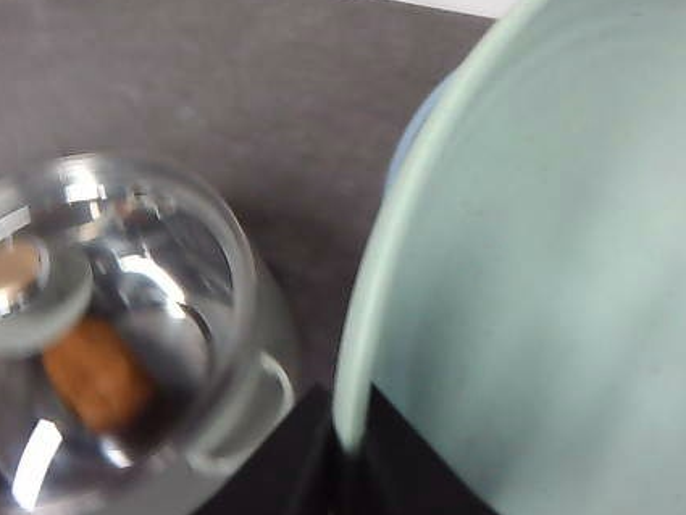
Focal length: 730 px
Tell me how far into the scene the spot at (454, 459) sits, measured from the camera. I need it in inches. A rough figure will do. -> approx. 6 inches
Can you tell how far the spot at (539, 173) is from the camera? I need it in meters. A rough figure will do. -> approx. 0.16 meters
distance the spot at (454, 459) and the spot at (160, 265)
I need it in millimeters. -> approx. 398 millimeters
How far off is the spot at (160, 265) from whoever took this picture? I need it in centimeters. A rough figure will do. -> approx. 52 centimeters
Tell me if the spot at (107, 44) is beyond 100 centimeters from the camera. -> no
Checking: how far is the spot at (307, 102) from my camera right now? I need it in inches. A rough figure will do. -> approx. 27 inches
